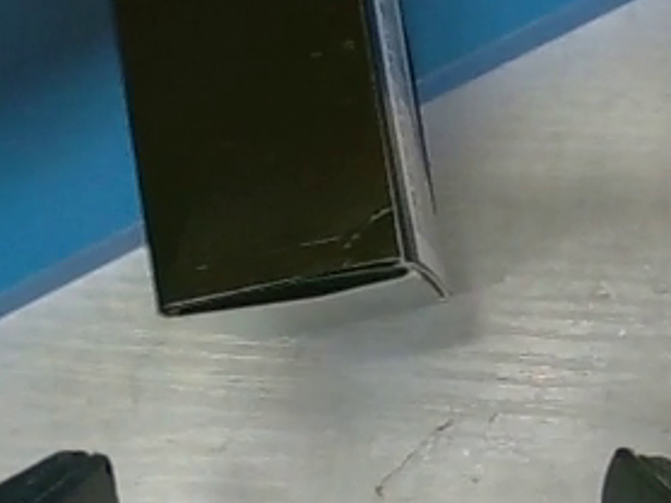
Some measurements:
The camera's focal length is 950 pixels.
Which is nearest the camera out of point column 568, row 400 and point column 354, row 229? Reply in plain English.
Weighing point column 568, row 400 against point column 354, row 229 for camera distance, the nearer is point column 354, row 229.
Need depth of point column 592, row 227 from the camera. Answer in mm. No need to be exact. Reply in plain English.
The depth at point column 592, row 227 is 184 millimeters.
What is the distance between the camera and point column 145, row 109? Answer in mm. No need to be exact. Reply in plain English.
The range from the camera to point column 145, row 109 is 147 millimeters.
At what distance from the camera does point column 191, row 15 appear? Answer in mm. No need to be exact. Reply in plain English.
Point column 191, row 15 lies at roughly 149 millimeters from the camera.
Could you work out the distance between point column 145, row 109 and point column 191, row 15? Answer in mm. No need to be exact. Reply in plain English.
The actual distance between point column 145, row 109 and point column 191, row 15 is close to 16 millimeters.
